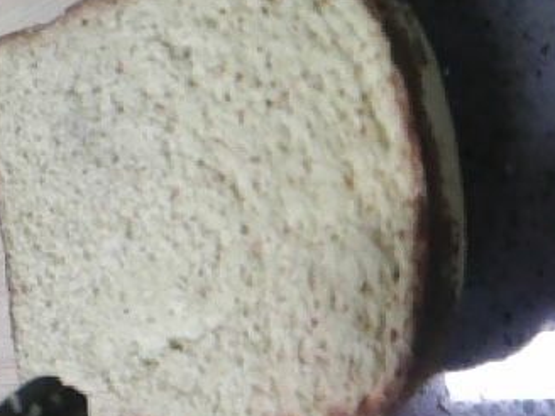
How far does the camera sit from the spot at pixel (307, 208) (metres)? 0.170 metres, roughly.
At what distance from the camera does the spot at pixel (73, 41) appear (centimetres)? About 21.6 centimetres.
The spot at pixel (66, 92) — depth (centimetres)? Roughly 22.1 centimetres.
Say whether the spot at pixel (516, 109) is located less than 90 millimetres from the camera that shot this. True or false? False.
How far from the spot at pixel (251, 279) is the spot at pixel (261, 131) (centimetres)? ~3.2 centimetres
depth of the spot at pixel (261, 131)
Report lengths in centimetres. Looks like 17.6 centimetres.
